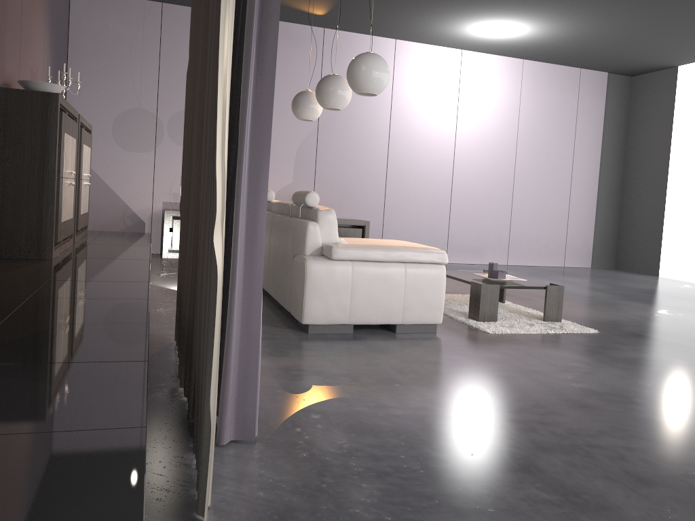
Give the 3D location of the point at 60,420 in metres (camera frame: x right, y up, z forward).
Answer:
(-0.62, -0.41, 1.30)

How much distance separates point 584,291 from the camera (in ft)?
21.1

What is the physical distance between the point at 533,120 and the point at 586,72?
1163 millimetres

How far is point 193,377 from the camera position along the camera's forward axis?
2075 millimetres

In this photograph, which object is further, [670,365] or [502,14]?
[502,14]

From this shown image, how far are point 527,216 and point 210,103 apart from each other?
7751 mm

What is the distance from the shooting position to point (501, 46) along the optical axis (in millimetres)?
8082

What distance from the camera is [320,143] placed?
7.85m

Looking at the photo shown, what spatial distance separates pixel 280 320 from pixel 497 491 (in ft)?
7.72

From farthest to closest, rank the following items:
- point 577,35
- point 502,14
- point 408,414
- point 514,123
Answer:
point 514,123
point 577,35
point 502,14
point 408,414

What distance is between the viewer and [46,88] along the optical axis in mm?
4209

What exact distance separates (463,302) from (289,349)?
2261 millimetres

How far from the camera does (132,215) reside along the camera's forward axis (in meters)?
7.20

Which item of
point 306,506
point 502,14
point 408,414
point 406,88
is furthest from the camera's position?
point 406,88

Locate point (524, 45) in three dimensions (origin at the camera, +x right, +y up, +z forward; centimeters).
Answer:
(234, 245, 794)

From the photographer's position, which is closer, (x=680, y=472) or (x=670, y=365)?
(x=680, y=472)

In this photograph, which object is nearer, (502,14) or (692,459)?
(692,459)

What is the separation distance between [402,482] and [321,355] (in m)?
1.40

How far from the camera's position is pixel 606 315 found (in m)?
4.99

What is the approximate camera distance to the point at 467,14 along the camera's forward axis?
6835mm

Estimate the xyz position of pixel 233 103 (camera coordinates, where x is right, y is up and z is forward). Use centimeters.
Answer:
(-43, 48, 227)

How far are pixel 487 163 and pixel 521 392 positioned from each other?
6.27m

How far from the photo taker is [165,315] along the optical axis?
151 inches
